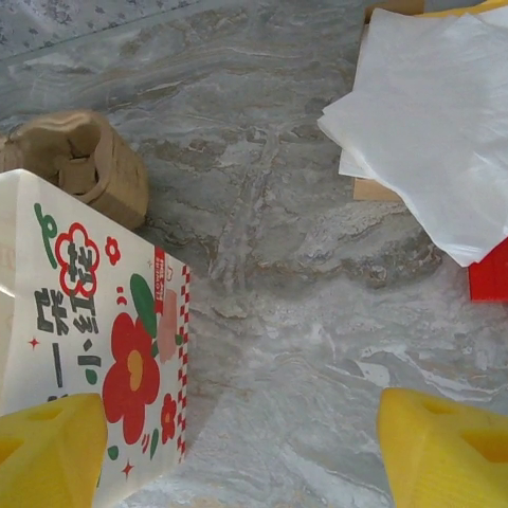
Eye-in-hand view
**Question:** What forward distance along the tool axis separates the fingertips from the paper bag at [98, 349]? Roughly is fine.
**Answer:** 0.16 m

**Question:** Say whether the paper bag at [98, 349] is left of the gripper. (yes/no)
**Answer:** yes

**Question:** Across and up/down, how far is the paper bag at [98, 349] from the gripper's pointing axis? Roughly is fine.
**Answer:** 0.10 m left and 0.11 m down

